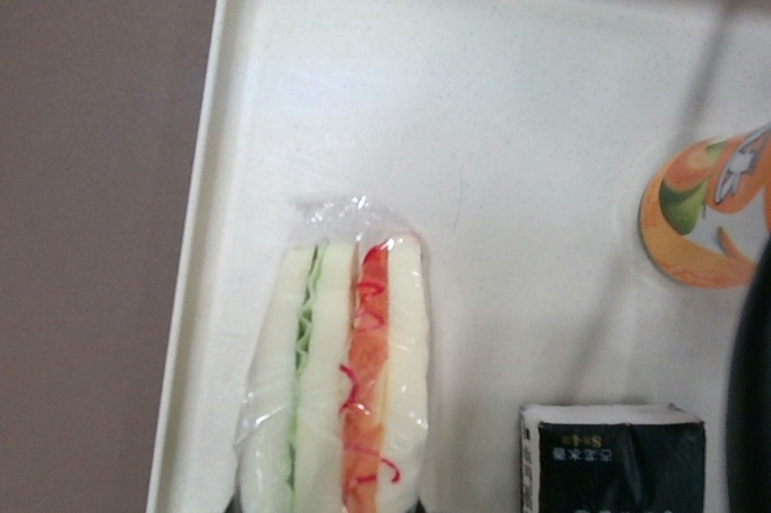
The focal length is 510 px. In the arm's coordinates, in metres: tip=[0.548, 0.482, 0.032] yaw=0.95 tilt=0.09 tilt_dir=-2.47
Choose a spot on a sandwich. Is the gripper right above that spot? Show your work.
Sandwich: at (333, 432)
Going straight down, the gripper lands at: (332, 486)
Error right in the image ≈ 0.006 m
Error up in the image ≈ 0.026 m
Image right, in the arm's axes = (cos(yaw), sin(yaw)) = (cos(0.95), sin(0.95)) = (0.582, 0.813)
Image up, in the arm's axes = (-sin(yaw), cos(yaw)) = (-0.813, 0.582)
Move = error right · image right + error up · image up = 0.006 · (0.582, 0.813) + 0.026 · (-0.813, 0.582) = (-0.018, 0.020) m
New position = tip + move = (0.548, 0.482) + (-0.018, 0.020) = (0.530, 0.502) m
Length of the move = √((-0.018)² + 0.020²) = 0.027 m
Lined up (within 0.02 m)? 0.027 ≥ 0.02, so no
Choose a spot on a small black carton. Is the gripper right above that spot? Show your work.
Small black carton: at (613, 490)
Going straight down, the gripper lands at: (332, 486)
Error right in the image ≈ 0.087 m
Error up in the image ≈ -0.004 m
Image right, in the arm's axes = (cos(yaw), sin(yaw)) = (cos(0.95), sin(0.95)) = (0.582, 0.813)
Image up, in the arm's axes = (-sin(yaw), cos(yaw)) = (-0.813, 0.582)
Move = error right · image right + error up · image up = 0.087 · (0.582, 0.813) + (-0.004) · (-0.813, 0.582) = (0.054, 0.068) m
New position = tip + move = (0.548, 0.482) + (0.054, 0.068) = (0.602, 0.550) m
Length of the move = √(0.054² + 0.068²) = 0.087 m
Lined up (within 0.02 m)? 0.087 ≥ 0.02, so no
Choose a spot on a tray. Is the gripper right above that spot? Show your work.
Tray: at (528, 196)
Going straight down, the gripper lands at: (332, 486)
Error right in the image ≈ 0.067 m
Error up in the image ≈ 0.090 m
Image right, in the arm's axes = (cos(yaw), sin(yaw)) = (cos(0.95), sin(0.95)) = (0.582, 0.813)
Image up, in the arm's axes = (-sin(yaw), cos(yaw)) = (-0.813, 0.582)
Move = error right · image right + error up · image up = 0.067 · (0.582, 0.813) + 0.090 · (-0.813, 0.582) = (-0.034, 0.107) m
New position = tip + move = (0.548, 0.482) + (-0.034, 0.107) = (0.514, 0.589) m
Length of the move = √((-0.034)² + 0.107²) = 0.112 m
Lined up (within 0.02 m)? 0.112 ≥ 0.02, so no
